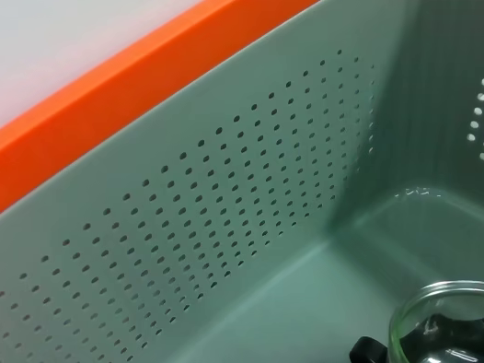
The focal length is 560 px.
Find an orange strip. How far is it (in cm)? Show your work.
Pixel: (19, 157)
Opposite edges: (103, 62), (139, 116)
Span in pixels = sqrt((139 - 103)^2 + (116 - 62)^2) = 65 px
Real span ≈ 2.3 cm
Distance from the camera = focal length * real span / span in pixels = 560 * 2.3 / 65 = 19.8 cm
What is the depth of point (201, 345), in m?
0.338
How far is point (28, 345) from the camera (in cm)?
24.1
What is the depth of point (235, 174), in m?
0.267
